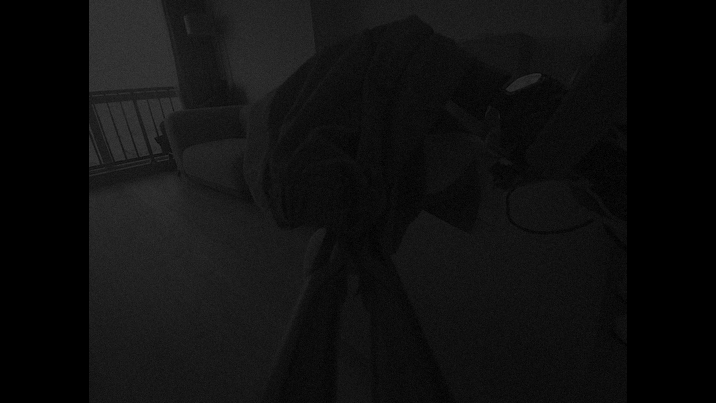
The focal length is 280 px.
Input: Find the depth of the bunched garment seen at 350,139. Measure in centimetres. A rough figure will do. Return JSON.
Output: {"value_cm": 11}
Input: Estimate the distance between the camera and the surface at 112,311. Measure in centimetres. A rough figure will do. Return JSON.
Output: {"value_cm": 96}
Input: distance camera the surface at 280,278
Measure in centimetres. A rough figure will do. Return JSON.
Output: {"value_cm": 109}
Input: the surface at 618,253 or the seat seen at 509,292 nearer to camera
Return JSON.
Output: {"value": "seat seen at 509,292"}
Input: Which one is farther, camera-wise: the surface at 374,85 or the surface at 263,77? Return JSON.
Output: {"value": "surface at 263,77"}
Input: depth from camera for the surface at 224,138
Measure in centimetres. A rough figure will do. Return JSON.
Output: {"value_cm": 255}
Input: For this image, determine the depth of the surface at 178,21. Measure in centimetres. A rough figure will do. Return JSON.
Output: {"value_cm": 280}
